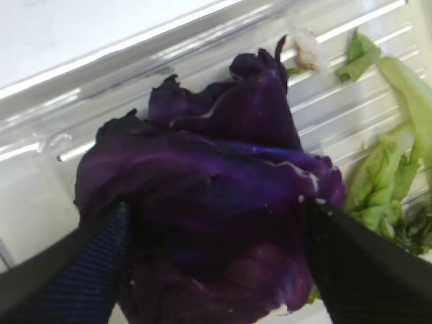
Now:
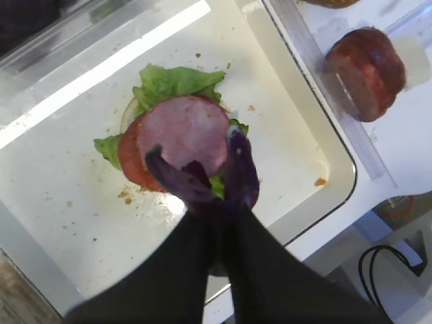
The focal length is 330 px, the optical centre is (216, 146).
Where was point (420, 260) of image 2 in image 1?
out of view
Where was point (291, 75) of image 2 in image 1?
out of view
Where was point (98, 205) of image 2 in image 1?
out of view
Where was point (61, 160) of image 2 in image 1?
out of view
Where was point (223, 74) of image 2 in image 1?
out of view
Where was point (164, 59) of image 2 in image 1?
out of view
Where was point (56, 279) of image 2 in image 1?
out of view
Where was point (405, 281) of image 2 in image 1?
out of view
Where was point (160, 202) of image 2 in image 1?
out of view
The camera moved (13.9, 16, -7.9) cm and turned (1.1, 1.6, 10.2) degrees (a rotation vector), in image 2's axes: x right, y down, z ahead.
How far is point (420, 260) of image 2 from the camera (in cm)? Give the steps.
In image 1: out of view, so can't triangulate
Depth ≈ 52.3 cm
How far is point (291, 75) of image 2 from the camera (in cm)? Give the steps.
In image 1: out of view, so can't triangulate
Depth ≈ 26.2 cm
